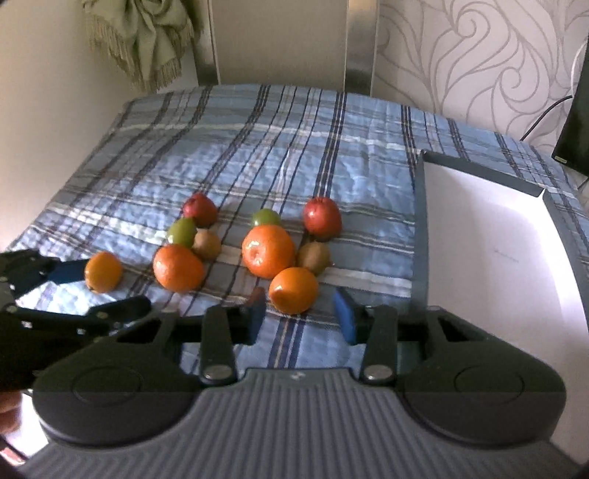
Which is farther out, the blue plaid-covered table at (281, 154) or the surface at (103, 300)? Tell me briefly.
The more distant is the blue plaid-covered table at (281, 154).
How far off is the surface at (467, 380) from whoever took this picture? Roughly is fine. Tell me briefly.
2 inches.
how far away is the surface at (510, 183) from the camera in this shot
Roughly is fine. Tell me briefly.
Its depth is about 9 inches.
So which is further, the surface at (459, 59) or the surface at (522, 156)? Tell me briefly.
The surface at (459, 59), by depth.
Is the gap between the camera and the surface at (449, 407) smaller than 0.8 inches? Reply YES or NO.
NO
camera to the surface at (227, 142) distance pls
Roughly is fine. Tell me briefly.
Depth: 14 inches.
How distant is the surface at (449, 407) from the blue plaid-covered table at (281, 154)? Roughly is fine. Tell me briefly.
Around 12 inches, point to point.
